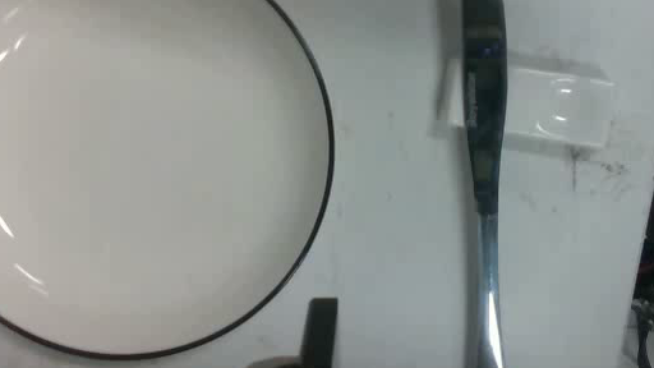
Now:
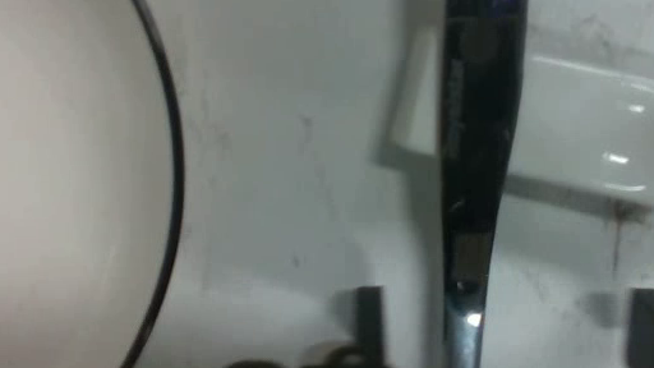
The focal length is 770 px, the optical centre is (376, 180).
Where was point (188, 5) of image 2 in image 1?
[323, 57]
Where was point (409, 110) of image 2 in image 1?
[447, 104]
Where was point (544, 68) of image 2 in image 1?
[520, 74]
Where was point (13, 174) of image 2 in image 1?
[236, 155]
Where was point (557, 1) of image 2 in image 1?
[526, 38]
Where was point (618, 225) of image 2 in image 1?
[574, 163]
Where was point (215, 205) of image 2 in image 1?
[343, 166]
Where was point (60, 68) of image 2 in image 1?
[259, 96]
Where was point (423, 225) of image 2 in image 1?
[460, 170]
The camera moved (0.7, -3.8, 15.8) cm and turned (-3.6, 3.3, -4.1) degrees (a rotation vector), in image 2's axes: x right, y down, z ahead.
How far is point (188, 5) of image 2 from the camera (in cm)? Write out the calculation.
Same point in image 1: (323, 57)
Lens distortion: small
With the camera's turn undone = (323, 57) rotated by (3.6, -3.3, 4.1) degrees = (288, 1)
Parallax in x = 288 − 188 = 100 px
Pixels from centre = 288 − 376 = -88 px
Depth = (focal length × move right − pixels from centre × move ahead) / parallax = (770 × 0.7 − (-88) × 15.8) / 100 = (539 − (-1390.4)) / 100 = 1929.4 / 100 = 19.3 cm
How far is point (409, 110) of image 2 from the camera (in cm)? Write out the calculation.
Same point in image 1: (447, 104)
Lens distortion: small
With the camera's turn undone = (447, 104) rotated by (3.6, -3.3, 4.1) degrees = (410, 59)
Parallax in y = 59 − 110 = -51 px
Pixels from centre = 59 − 180 = -121 px
Depth = (focal length × move down − pixels from centre × move ahead) / parallax = (770 × (-3.8) − (-121) × 15.8) / (-51) = (-2926 − (-1911.8)) / (-51) = -1014.2 / (-51) = 19.9 cm
